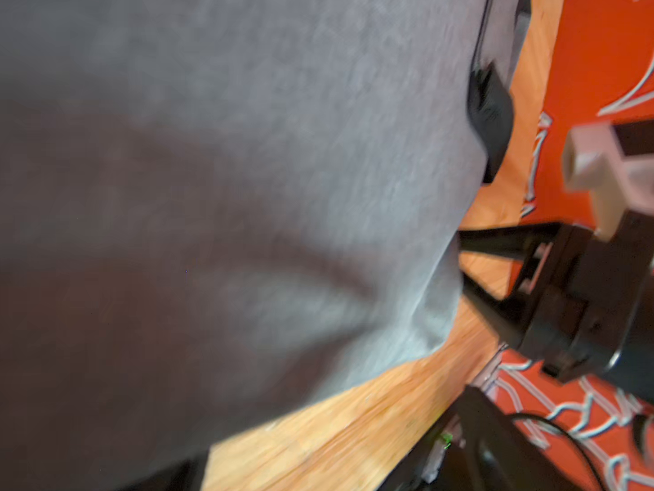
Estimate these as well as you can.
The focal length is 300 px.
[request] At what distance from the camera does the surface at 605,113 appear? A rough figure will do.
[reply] 0.45 m.
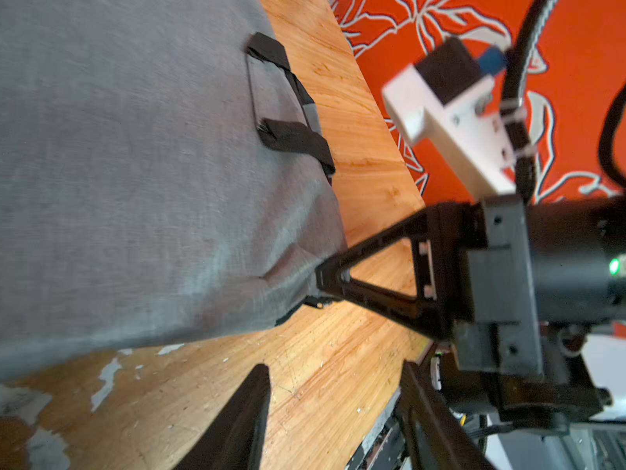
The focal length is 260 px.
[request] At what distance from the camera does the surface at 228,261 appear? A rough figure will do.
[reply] 0.16 m.
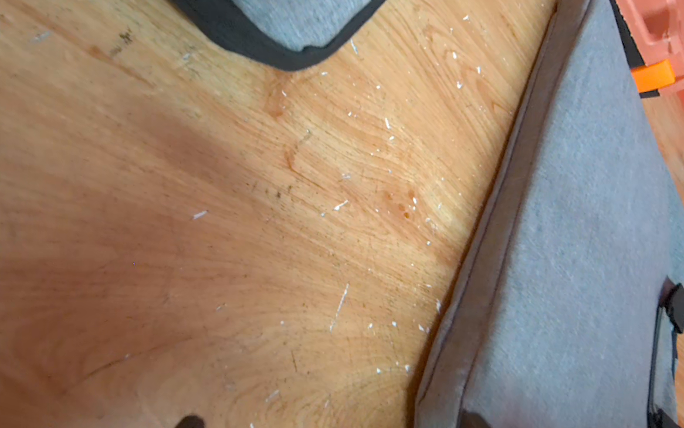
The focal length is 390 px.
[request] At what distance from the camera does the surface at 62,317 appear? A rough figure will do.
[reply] 0.11 m.
